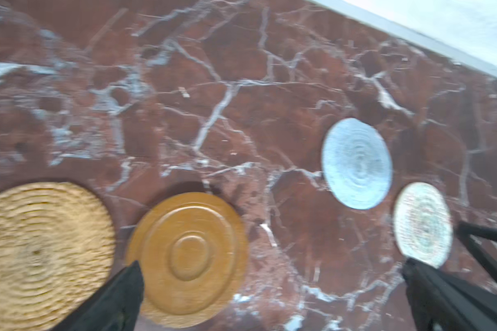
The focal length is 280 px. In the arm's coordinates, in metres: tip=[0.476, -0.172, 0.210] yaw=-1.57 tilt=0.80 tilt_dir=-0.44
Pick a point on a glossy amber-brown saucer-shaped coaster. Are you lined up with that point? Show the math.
Glossy amber-brown saucer-shaped coaster: at (187, 244)
Spot straight below the gripper: (191, 228)
Error right in the picture: about -0.003 m
Error up in the picture: about -0.014 m
Picture right, in the arm's axes = (cos(yaw), sin(yaw)) = (cos(-1.57), sin(-1.57)) = (0.001, -1.000)
Picture up, in the arm's axes = (-sin(yaw), cos(yaw)) = (1.000, 0.001)
Move = error right * picture right + error up * picture up = -0.003 * (0.001, -1.000) + (-0.014) * (1.000, 0.001) = (-0.014, 0.003) m
Goal = tip + move = (0.476, -0.172) + (-0.014, 0.003) = (0.462, -0.169) m
Length of the move = sqrt((-0.014)^2 + 0.003^2) = 0.014 m
Lined up (within 0.02 m)? 0.014 < 0.02, so yes
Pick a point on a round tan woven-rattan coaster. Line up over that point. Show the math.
Round tan woven-rattan coaster: at (31, 247)
Spot straight below the gripper: (191, 228)
Error right in the picture: about -0.123 m
Error up in the picture: about -0.009 m
Picture right, in the arm's axes = (cos(yaw), sin(yaw)) = (cos(-1.57), sin(-1.57)) = (0.001, -1.000)
Picture up, in the arm's axes = (-sin(yaw), cos(yaw)) = (1.000, 0.001)
Move = error right * picture right + error up * picture up = -0.123 * (0.001, -1.000) + (-0.009) * (1.000, 0.001) = (-0.009, 0.123) m
Goal = tip + move = (0.476, -0.172) + (-0.009, 0.123) = (0.467, -0.049) m
Length of the move = sqrt((-0.009)^2 + 0.123^2) = 0.123 m
Lined up to begin with (within 0.02 m)? 0.123 >= 0.02, so no
